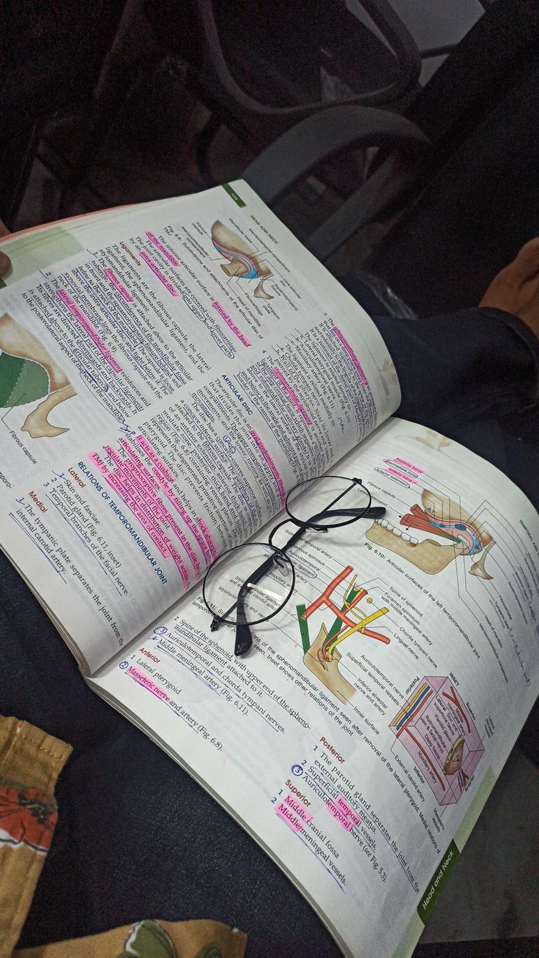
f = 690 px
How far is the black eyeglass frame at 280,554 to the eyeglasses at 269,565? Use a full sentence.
The estimated distance from the eyeglasses at 269,565 to the black eyeglass frame at 280,554 is 0.4 inches.
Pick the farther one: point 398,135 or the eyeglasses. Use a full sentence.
Checking point 398,135 against the eyeglasses, the farther from the camera turns out to be point 398,135.
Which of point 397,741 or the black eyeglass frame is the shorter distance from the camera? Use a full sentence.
Looking at point 397,741 and the black eyeglass frame, the camera sits closer to point 397,741.
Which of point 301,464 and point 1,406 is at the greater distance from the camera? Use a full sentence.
Depth comparison of point 301,464 and point 1,406: the farther is point 301,464.
